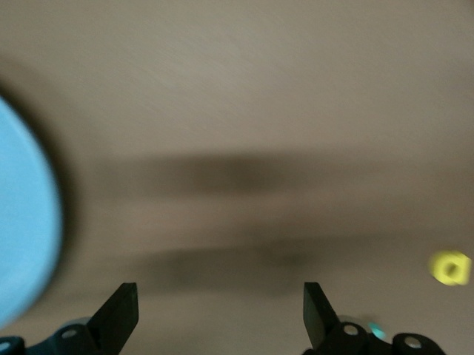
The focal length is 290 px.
wrist camera vertical offset from the gripper's centerline to the blue plate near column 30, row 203 Answer: In the gripper frame, the vertical correction needed to align with the blue plate is 4.4 centimeters up.
How far is the blue plate laterally from where the fingertips are? Answer: Measured sideways from the fingers, the position of the blue plate is 13.1 centimeters left.
What depth does the camera see the blue plate at? Answer: The camera depth at the blue plate is 19.3 centimeters.
